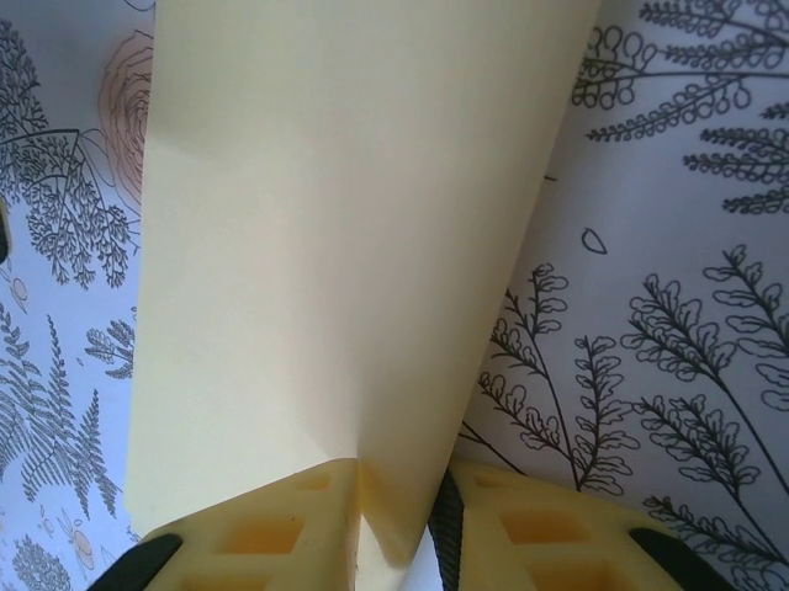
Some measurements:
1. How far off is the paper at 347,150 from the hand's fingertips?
6.2 centimetres
